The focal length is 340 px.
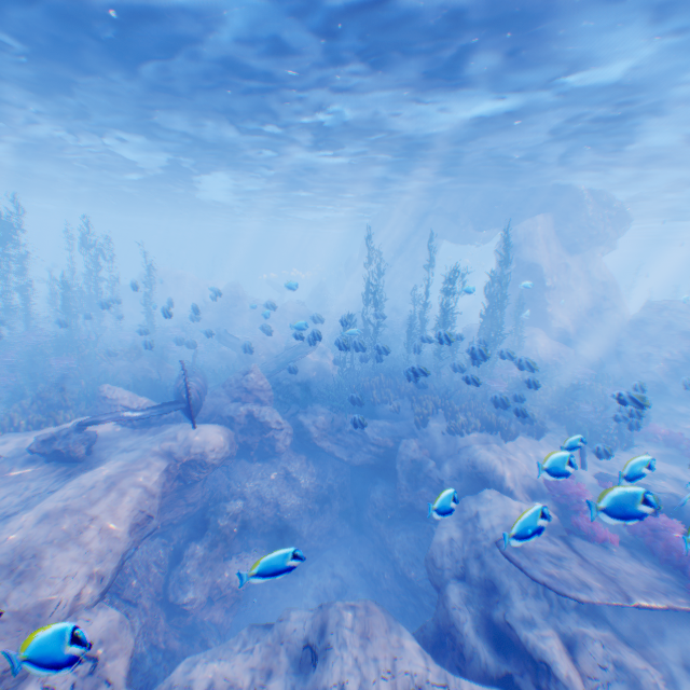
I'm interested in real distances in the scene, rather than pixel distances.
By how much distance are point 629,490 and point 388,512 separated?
33.8 feet

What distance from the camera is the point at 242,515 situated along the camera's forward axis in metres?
12.2

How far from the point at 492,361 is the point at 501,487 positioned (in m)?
8.09

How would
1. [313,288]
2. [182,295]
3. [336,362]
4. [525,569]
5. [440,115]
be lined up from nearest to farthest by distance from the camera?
[525,569]
[440,115]
[336,362]
[182,295]
[313,288]

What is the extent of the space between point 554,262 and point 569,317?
3.81 metres

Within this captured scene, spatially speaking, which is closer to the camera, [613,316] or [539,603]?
[539,603]

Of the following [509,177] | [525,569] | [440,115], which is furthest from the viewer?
[509,177]

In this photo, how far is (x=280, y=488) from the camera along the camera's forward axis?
42.8 ft

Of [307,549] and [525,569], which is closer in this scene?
[525,569]

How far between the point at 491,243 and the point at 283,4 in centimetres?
6125

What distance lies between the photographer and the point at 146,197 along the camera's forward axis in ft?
122

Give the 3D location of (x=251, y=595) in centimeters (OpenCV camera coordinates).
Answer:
(-356, 956, 1316)

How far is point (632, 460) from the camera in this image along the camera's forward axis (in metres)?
4.87

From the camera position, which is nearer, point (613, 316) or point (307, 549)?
point (307, 549)

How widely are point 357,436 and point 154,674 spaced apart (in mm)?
8615

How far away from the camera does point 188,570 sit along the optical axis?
32.2 ft

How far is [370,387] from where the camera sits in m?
16.6

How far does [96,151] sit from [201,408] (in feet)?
67.7

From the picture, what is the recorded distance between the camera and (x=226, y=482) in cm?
1233

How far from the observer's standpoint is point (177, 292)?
35656 millimetres

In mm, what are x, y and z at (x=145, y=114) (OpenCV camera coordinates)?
(-9284, -10685, 16016)

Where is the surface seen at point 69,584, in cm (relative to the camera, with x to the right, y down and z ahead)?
(-497, 433, 622)

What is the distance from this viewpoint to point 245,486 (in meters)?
12.4
